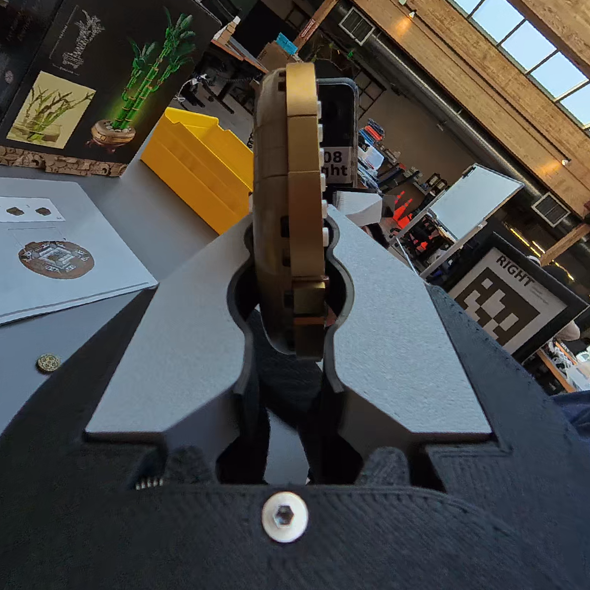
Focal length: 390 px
What's the distance from my viewpoint to the point at x=257, y=207 in centimeters? Number only.
Answer: 10.1
Which is the far one, the point at x=15, y=183 or the point at x=214, y=280?
Answer: point at x=15, y=183
How far off is the point at x=495, y=449 from whoever took this picture in centimeters? Number only.
Answer: 6.5
What is the depth value of the point at x=425, y=326 in centimeters? Number only.
Answer: 8.5
Estimate depth: the point at x=125, y=405. In centimeters, please. Number only.
Answer: 7.2
